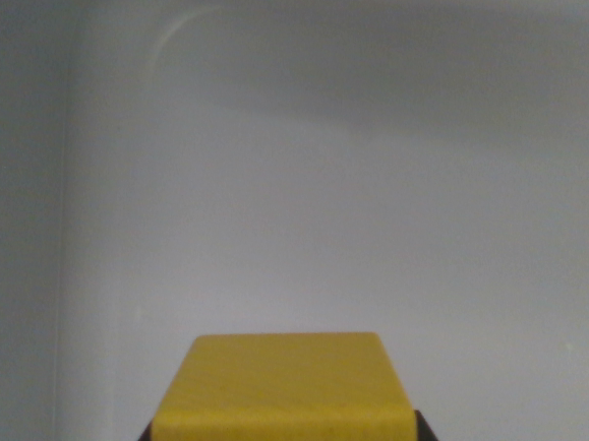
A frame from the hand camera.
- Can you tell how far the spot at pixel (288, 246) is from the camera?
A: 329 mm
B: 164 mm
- A
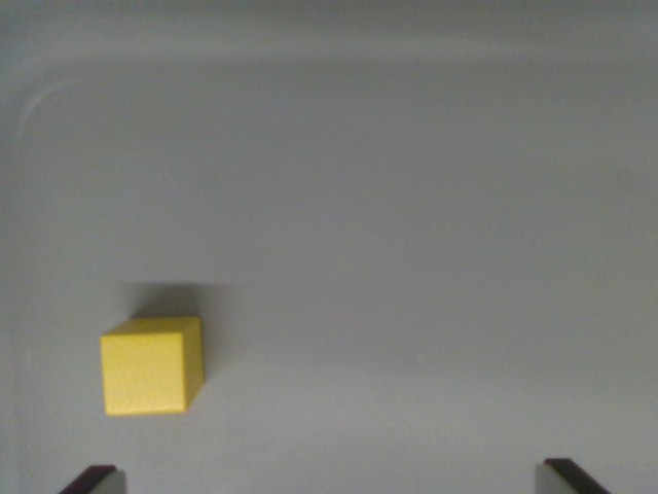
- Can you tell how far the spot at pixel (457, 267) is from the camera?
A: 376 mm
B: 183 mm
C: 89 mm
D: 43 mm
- A
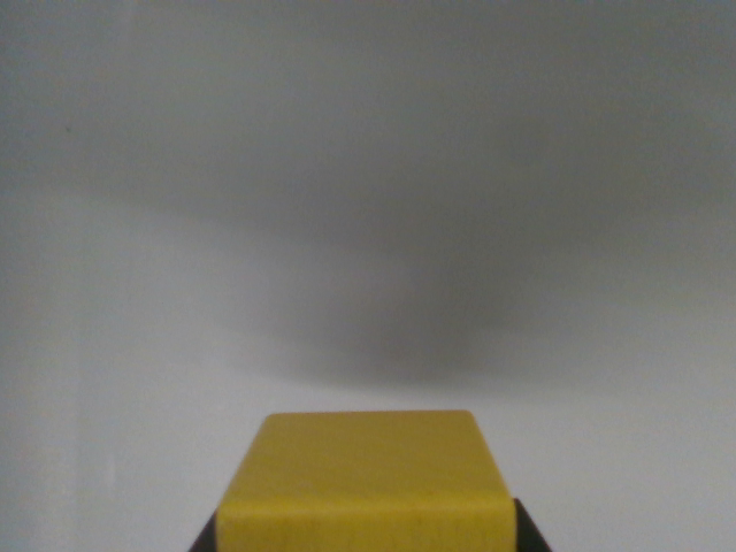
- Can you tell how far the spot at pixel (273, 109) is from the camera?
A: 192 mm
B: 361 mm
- A
